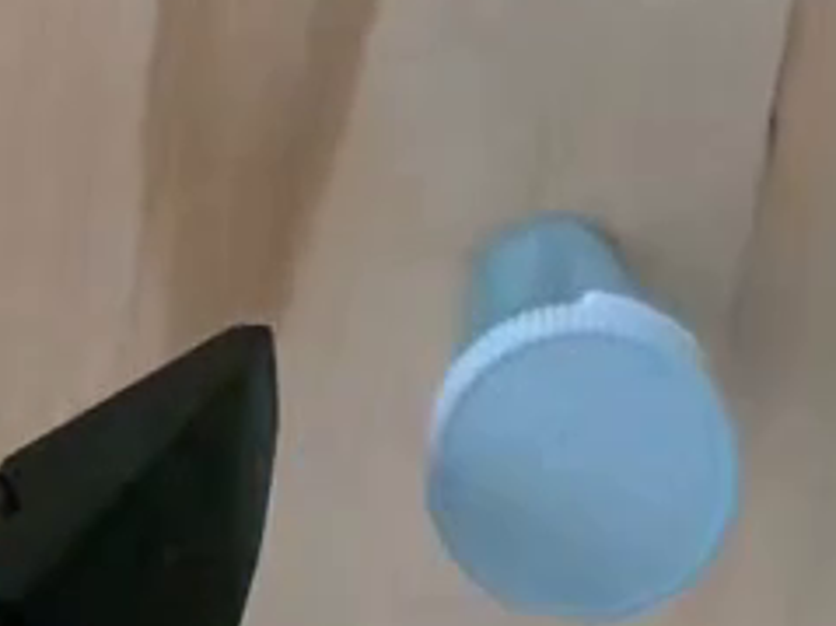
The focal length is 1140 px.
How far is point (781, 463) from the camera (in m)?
0.167
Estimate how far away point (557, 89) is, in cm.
16.0
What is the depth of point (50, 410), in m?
0.167
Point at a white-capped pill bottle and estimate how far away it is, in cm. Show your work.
Location: (575, 459)
Endpoints: (434, 398), (736, 438)
Size in pixels = √((736 − 434)² + (438 − 398)²) = 305 px
Real size ≈ 2.8 cm
Distance = focal length × real size ÷ size in pixels = 1140 × 2.8 ÷ 305 = 10.5 cm
